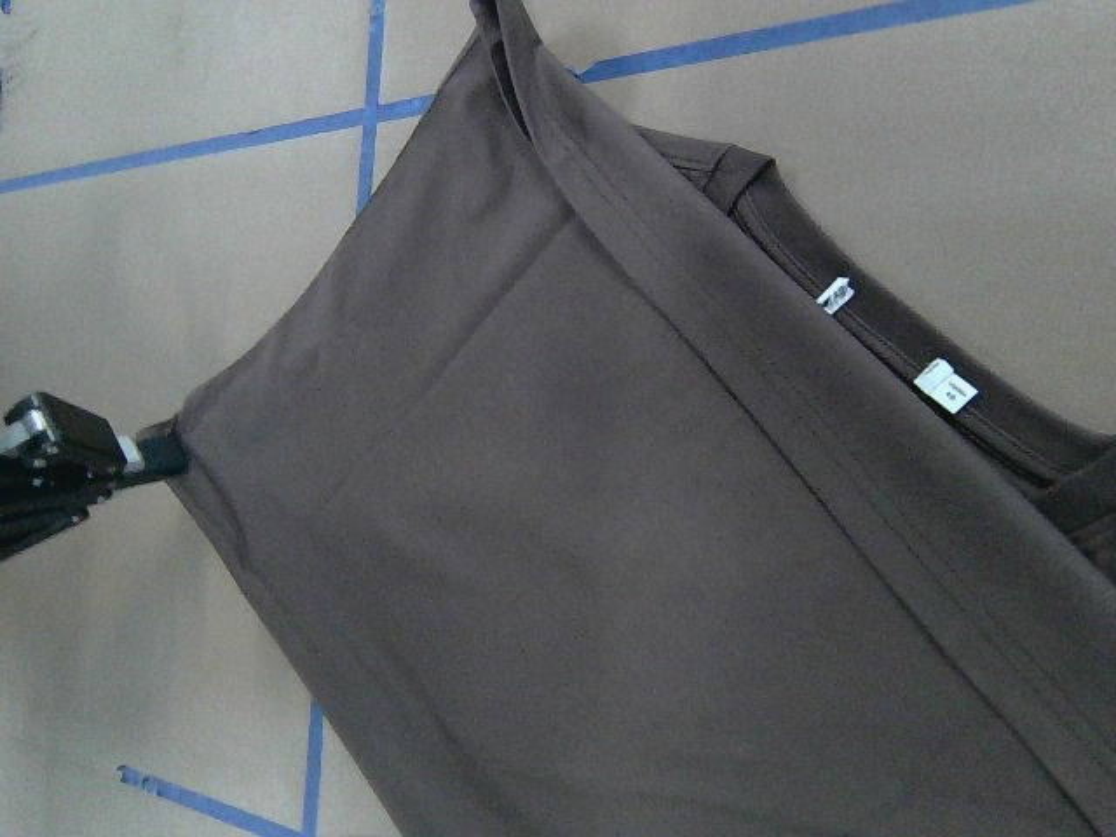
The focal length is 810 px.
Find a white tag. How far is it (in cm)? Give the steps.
Pixel: (939, 382)
Endpoints: (925, 368), (965, 404)
Span in the image = √((965 - 925)² + (404 - 368)²) = 54 px
True span ≈ 1.9 cm
Distance from the camera = focal length · true span / span in the image = 810 · 1.9 / 54 = 28.5 cm
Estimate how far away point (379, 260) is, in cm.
43.3
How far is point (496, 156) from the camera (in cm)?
40.2
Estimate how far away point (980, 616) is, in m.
0.286
